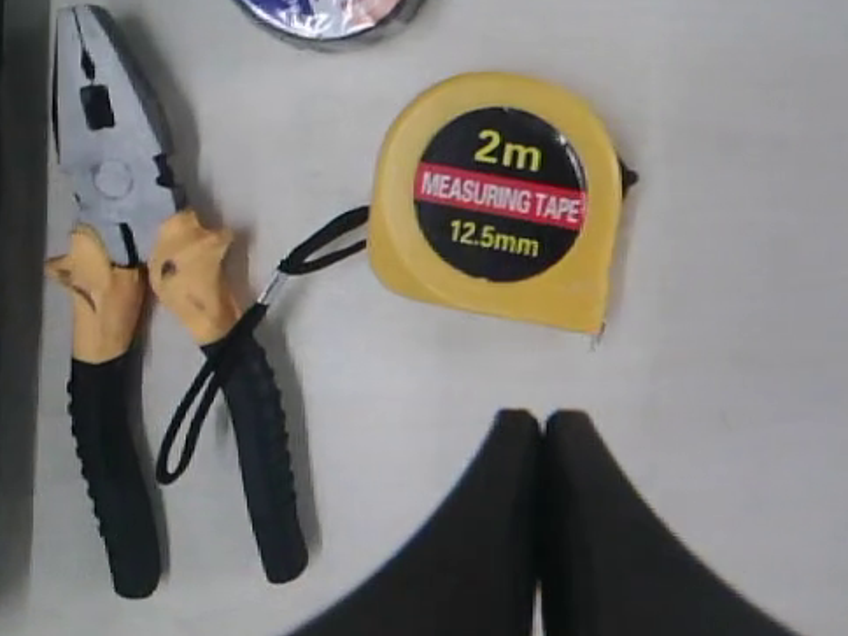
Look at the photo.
> Find the true width of the yellow tape measure.
approx. 5.6cm
